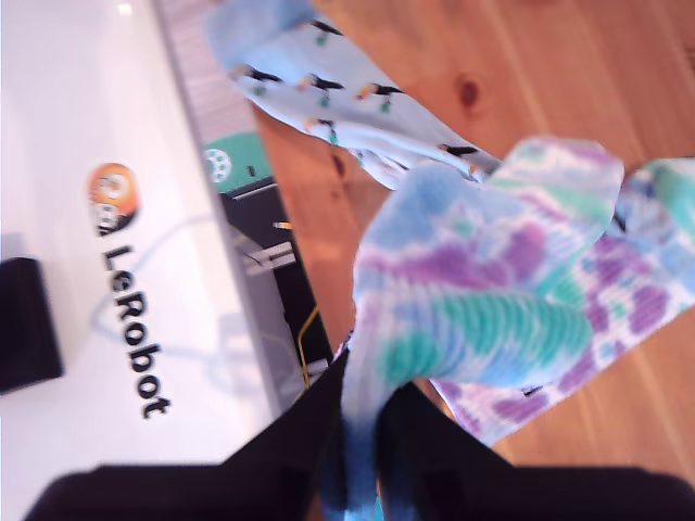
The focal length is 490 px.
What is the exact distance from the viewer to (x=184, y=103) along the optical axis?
0.342 meters

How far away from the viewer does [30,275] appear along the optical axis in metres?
0.321

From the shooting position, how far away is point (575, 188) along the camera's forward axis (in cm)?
28.0

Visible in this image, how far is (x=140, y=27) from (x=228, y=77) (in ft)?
0.240

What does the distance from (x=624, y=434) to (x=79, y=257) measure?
14.08 inches

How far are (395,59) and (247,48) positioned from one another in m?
0.099

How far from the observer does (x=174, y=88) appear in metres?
0.340

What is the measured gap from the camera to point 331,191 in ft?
1.077

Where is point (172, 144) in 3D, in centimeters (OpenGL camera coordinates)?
(-12.3, 8.0, -33.1)

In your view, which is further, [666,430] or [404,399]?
[666,430]

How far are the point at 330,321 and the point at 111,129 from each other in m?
0.198

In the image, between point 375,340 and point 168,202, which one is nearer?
point 375,340

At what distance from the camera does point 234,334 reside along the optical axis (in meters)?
0.314

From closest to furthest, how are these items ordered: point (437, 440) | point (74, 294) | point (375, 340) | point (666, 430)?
point (437, 440) < point (375, 340) < point (666, 430) < point (74, 294)

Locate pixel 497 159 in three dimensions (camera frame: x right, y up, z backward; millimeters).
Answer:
(91, 66, -313)

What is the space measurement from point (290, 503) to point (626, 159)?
1.026 ft

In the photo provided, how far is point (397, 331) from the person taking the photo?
4.66 inches

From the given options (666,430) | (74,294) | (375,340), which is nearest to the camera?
(375,340)

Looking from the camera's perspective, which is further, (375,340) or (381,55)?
(381,55)

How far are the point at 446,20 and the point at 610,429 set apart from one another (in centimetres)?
27.7

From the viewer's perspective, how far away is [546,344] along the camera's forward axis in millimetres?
158

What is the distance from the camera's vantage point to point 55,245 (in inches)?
13.03

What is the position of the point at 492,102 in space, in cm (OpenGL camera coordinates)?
(8.9, 10.4, -31.9)
